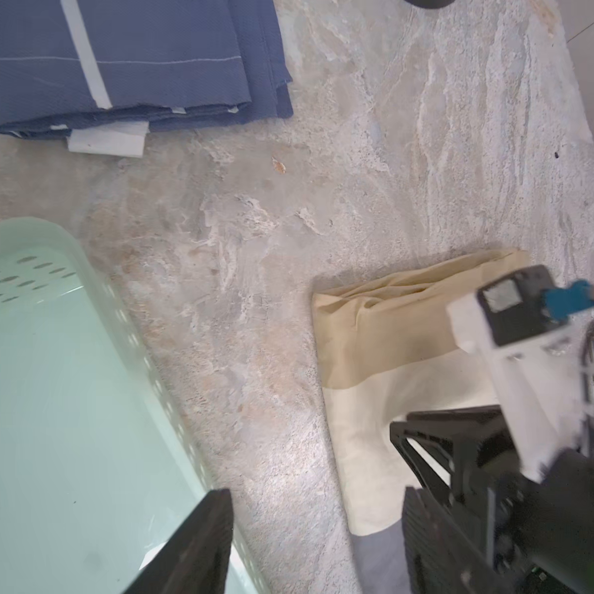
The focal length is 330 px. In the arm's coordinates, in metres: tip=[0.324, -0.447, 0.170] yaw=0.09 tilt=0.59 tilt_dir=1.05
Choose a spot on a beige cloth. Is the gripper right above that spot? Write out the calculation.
Beige cloth: pixel (394, 368)
Spot straight below the gripper: (248, 380)
Gap right in the picture ≈ 0.117 m
Gap up in the picture ≈ 0.002 m
Picture right, in the arm's axes = (cos(yaw), sin(yaw)) = (cos(0.09), sin(0.09)) = (0.996, 0.090)
Picture up, in the arm's axes = (-sin(yaw), cos(yaw)) = (-0.090, 0.996)
Move = gap right · picture right + gap up · picture up = 0.117 · (0.996, 0.090) + 0.002 · (-0.090, 0.996) = (0.116, 0.013) m
Target = tip + move = (0.324, -0.447) + (0.116, 0.013) = (0.440, -0.434) m
Length of the move = √(0.116² + 0.013²) = 0.117 m
Lined up (within 0.02 m)? 0.117 ≥ 0.02, so no
